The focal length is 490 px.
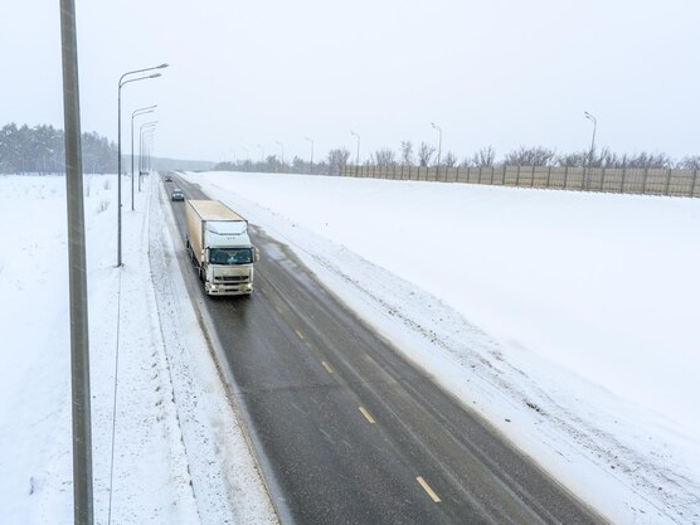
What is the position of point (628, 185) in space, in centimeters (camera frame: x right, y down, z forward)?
(1910, -525, 3364)

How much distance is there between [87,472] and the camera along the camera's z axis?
5679 millimetres

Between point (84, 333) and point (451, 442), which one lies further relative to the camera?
point (451, 442)

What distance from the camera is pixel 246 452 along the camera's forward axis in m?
10.1

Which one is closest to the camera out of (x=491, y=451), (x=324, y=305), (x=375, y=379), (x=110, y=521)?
(x=110, y=521)

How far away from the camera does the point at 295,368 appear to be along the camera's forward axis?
14.4m

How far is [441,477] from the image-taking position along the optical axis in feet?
31.8

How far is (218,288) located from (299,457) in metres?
11.9

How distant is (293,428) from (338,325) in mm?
7465

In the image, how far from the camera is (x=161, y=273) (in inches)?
951

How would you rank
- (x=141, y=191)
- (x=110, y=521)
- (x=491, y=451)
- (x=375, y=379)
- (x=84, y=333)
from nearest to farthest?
(x=84, y=333) → (x=110, y=521) → (x=491, y=451) → (x=375, y=379) → (x=141, y=191)

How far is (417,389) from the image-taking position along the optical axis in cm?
1349

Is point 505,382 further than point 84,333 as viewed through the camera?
Yes

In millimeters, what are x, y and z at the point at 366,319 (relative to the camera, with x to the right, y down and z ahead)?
(669, 2228, 19310)

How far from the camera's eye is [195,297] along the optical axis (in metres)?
20.7

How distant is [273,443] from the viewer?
10472mm

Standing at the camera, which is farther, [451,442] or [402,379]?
[402,379]

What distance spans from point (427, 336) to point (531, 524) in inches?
367

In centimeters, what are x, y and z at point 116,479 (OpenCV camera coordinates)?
(-419, 389, 885)

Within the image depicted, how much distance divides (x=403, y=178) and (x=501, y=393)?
5070 cm

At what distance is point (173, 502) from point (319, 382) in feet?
18.7

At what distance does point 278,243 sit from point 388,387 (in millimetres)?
22331

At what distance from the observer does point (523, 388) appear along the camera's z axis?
45.9 feet
